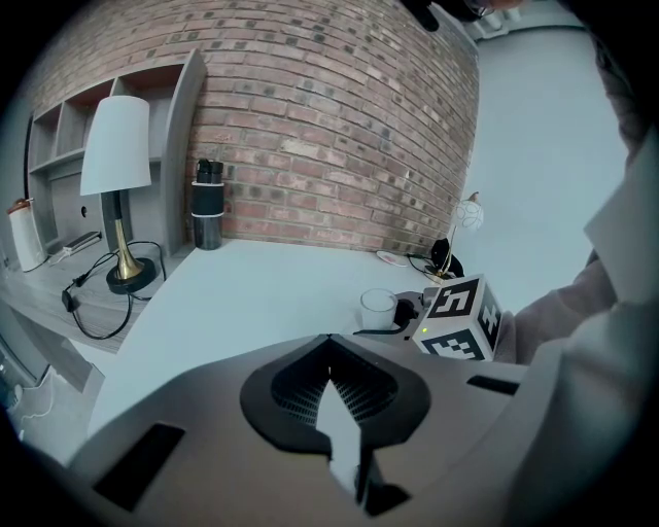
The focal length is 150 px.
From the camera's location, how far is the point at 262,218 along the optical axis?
0.514 meters

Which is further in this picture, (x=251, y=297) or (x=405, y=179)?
(x=405, y=179)

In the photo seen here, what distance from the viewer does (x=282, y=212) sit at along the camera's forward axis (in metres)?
0.528

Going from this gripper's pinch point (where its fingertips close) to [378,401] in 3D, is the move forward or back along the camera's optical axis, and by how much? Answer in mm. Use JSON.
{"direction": "back", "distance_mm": 55}

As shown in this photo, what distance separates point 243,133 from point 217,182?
0.193m

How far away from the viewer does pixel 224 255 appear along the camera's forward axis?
0.397m

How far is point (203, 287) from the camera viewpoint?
26.8cm

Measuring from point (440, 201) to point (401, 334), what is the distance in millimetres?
893

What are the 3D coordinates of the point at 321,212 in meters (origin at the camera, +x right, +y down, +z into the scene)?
(-0.028, -0.186, 0.575)

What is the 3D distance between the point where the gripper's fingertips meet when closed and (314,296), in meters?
0.242

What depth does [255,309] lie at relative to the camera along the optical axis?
0.878 feet

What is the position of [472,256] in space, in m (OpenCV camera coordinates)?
(0.860, -0.029, 0.746)

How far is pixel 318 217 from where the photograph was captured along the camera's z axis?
0.581m

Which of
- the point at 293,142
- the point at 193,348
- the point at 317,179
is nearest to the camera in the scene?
the point at 193,348

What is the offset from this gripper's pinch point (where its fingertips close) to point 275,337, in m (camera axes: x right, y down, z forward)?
(-0.093, 0.067, 0.116)

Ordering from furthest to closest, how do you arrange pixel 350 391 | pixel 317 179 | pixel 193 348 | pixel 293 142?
pixel 317 179, pixel 293 142, pixel 193 348, pixel 350 391

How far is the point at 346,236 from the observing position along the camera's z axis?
0.658 metres

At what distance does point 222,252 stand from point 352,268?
41.7cm

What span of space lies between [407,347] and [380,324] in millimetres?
58

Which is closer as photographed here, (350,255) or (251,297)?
(251,297)

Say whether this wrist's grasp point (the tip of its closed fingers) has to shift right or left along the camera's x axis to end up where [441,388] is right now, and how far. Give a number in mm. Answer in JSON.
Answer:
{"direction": "right", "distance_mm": 32}

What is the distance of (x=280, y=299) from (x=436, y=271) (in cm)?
68.5

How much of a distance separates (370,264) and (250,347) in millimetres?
508

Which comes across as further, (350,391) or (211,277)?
(211,277)

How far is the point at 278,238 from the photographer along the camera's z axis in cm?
56.6

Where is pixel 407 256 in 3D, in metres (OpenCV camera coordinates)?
(0.435, -0.027, 0.817)

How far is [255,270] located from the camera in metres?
0.380
